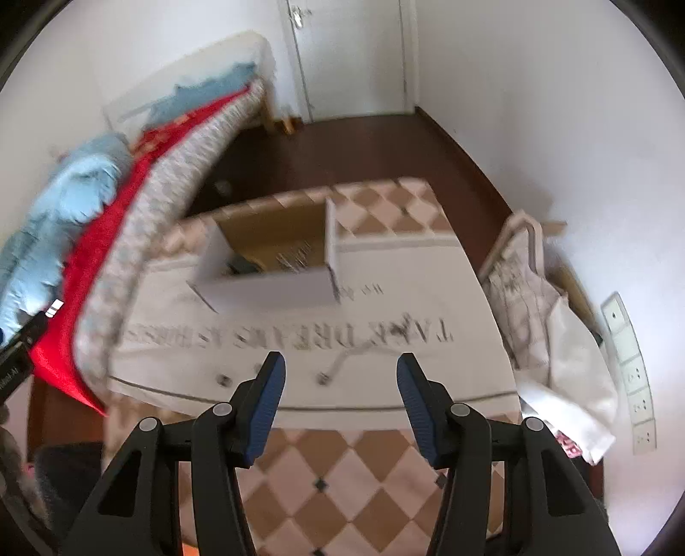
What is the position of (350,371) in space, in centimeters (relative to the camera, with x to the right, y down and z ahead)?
(1.1, 8.8, 28.1)

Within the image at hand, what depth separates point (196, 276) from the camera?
300 mm

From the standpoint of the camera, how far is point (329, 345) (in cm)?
30.1

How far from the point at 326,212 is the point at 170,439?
1.106 ft

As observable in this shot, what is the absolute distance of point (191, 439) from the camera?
0.058m

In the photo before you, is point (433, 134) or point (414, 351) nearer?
point (414, 351)

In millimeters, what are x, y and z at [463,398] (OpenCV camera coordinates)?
(133, 115, 245)

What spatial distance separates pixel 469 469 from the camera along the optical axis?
0.161ft

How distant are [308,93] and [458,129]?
1.210 metres

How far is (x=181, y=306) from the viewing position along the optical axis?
36.0 cm

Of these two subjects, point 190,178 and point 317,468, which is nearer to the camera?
point 317,468

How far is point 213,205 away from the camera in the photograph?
1.313 m

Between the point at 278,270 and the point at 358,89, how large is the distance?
80.03 inches

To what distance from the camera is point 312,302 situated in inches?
12.85

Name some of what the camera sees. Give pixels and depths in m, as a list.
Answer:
- box (266,291): 0.304 m
- cloth (428,364): 0.273 m

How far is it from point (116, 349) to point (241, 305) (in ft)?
0.880

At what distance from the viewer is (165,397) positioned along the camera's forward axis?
277 mm

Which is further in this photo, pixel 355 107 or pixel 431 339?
pixel 355 107
